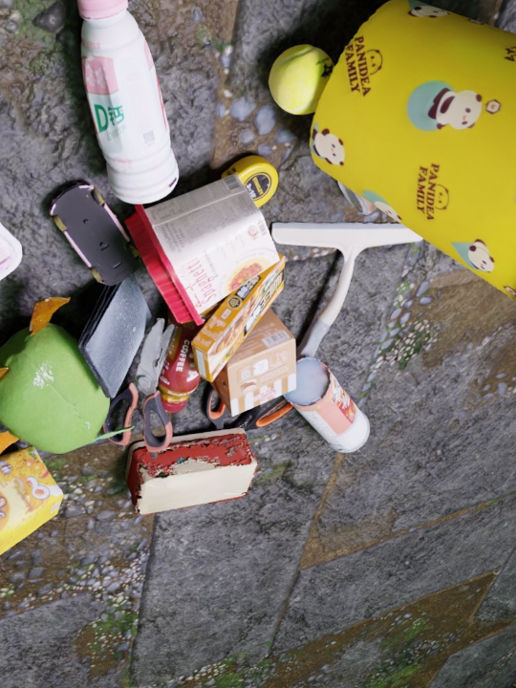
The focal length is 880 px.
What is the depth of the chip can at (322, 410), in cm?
122.1
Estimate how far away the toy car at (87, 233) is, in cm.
88.4
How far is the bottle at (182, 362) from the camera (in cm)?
104.0
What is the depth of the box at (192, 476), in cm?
118.3
